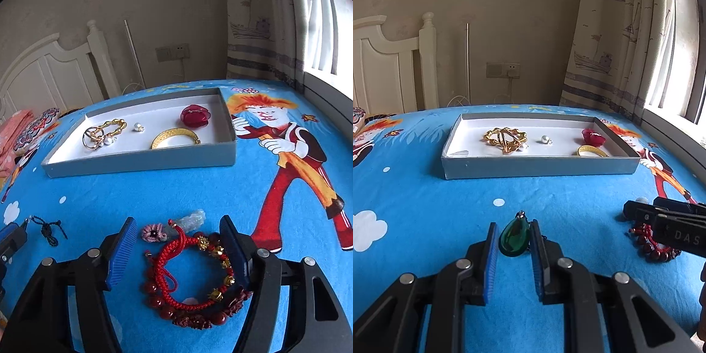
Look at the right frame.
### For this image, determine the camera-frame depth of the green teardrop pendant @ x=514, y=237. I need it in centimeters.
Approximately 12.1 centimeters.

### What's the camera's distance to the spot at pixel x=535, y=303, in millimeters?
Approximately 122 millimeters.

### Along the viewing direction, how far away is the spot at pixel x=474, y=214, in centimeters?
Approximately 18.7 centimeters.

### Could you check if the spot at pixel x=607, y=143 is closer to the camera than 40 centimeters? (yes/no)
Yes.

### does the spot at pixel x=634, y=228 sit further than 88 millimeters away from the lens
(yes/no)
Yes.

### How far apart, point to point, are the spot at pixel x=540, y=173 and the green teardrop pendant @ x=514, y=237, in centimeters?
Approximately 13.3 centimeters.

